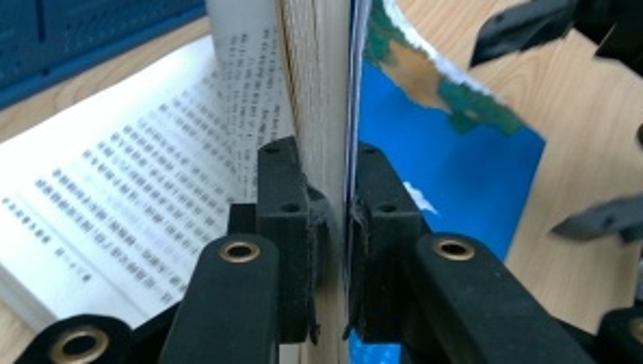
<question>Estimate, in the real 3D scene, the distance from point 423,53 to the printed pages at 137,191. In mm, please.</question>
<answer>174 millimetres</answer>
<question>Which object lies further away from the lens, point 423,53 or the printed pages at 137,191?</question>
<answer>Point 423,53</answer>
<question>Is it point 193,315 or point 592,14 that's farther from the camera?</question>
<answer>Point 592,14</answer>
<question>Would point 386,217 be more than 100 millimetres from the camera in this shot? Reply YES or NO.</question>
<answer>NO</answer>
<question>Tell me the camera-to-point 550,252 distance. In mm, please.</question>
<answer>277 millimetres</answer>
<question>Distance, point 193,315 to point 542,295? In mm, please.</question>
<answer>239 millimetres</answer>
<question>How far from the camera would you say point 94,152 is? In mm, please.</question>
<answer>171 millimetres</answer>
